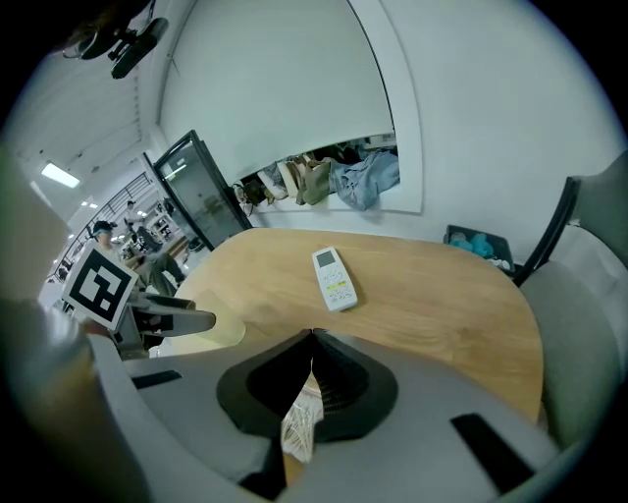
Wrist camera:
I need to know which is nearer the camera, pixel (266,151) or pixel (281,347).
pixel (281,347)
Who is nearer to the camera, pixel (346,258) or pixel (285,240)?
pixel (346,258)
How long would a straight line from pixel (425,132) to pixel (346,258) be?
55.9 cm
What depth would a depth sensor at the camera report for pixel (213,214)?
87.1 cm
If you measured from the camera, would pixel (425,132) or pixel (279,194) be closer?
pixel (425,132)
